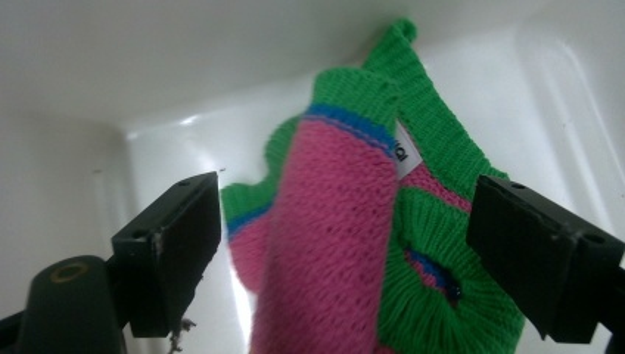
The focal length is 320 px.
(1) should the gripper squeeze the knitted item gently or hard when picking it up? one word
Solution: Gently
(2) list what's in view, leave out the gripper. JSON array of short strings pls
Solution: ["knitted garment", "white tag", "white bin"]
(3) Determine whether the garment seen at x=347, y=238 or point x=83, y=195 is closer to the camera.
Solution: the garment seen at x=347, y=238
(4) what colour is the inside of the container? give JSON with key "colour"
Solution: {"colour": "white"}
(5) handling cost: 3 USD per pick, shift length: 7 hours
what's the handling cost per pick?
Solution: The handling cost is 3 USD per pick.
(6) What is the distance between the garment seen at x=347, y=238 and point x=288, y=37, measured point to point, in cm?
Solution: approximately 9.0 centimetres
